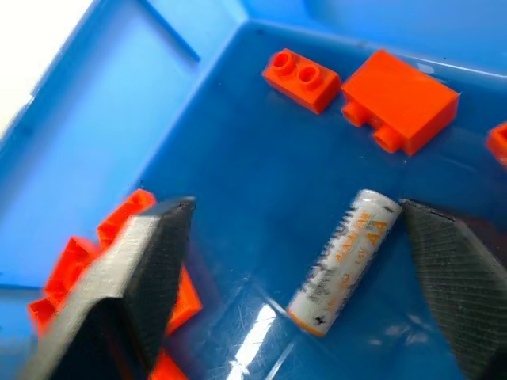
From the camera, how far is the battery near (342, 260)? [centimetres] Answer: 10.1 centimetres
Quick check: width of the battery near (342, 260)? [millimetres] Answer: 14 millimetres
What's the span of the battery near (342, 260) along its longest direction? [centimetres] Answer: 5.1 centimetres
